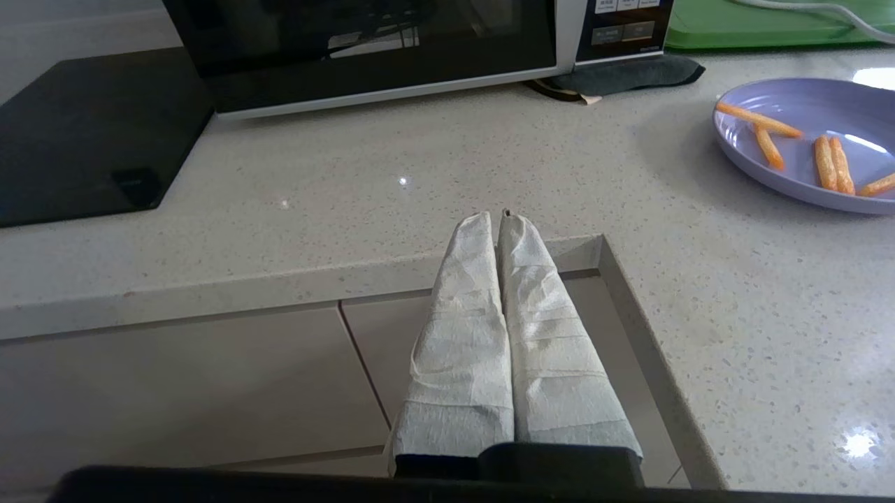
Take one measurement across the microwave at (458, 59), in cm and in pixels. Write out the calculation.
Real size ≈ 44.4 cm
Edge pixels: (191, 59), (621, 59)
Size in the image = 621 - 191 = 430 px
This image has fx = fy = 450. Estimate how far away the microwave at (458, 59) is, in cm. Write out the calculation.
Depth = focal length * real size / size in the image = 450 * 44.4 / 430 = 46.5 cm
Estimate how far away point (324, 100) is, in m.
0.479
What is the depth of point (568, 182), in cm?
37.2
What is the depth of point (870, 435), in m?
0.218
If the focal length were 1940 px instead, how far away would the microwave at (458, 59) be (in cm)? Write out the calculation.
Depth = focal length * real size / size in the image = 1940 * 44.4 / 430 = 200.3 cm
